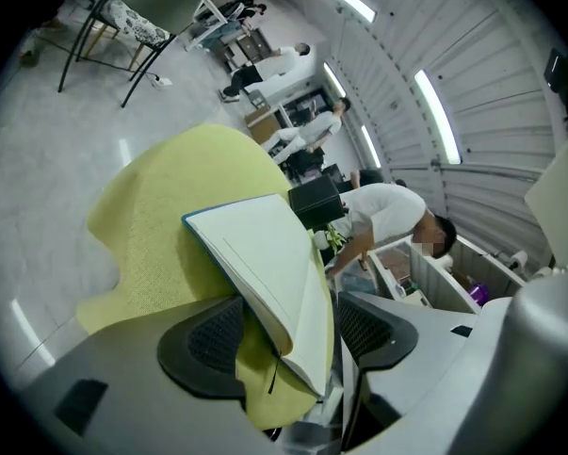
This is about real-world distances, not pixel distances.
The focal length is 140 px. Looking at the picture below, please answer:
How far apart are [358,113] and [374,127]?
0.587m

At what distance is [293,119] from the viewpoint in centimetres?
246.3

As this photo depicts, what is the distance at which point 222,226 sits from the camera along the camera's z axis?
0.102m

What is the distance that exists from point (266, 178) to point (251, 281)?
8.28 inches

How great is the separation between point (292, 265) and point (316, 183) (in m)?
0.242

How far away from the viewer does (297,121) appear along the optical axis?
2.617 meters

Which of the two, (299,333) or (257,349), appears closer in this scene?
(257,349)

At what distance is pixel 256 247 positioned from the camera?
0.124 meters

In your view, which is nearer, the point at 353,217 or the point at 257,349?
the point at 257,349

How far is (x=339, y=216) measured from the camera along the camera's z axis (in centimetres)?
34.6

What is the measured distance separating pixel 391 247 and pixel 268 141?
2.400m

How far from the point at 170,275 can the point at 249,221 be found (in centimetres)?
8.2

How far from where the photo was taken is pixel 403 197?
0.634 meters

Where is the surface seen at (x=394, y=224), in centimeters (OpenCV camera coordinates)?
(59.7, -1.3, 65.6)

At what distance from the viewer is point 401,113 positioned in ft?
5.740

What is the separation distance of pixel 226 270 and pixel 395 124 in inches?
151.73

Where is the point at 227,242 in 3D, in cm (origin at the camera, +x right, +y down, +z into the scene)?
(-4.0, 1.1, 9.7)

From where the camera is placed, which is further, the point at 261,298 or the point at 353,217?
the point at 353,217

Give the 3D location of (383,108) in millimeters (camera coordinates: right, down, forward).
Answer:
(2178, -2612, 2153)

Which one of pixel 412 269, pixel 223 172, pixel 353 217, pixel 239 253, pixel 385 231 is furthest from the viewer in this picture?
pixel 412 269

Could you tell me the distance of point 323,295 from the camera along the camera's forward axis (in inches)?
12.15

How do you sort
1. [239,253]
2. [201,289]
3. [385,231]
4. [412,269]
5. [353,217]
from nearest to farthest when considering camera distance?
[201,289] < [239,253] < [385,231] < [353,217] < [412,269]

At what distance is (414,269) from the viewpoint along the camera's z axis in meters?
1.178
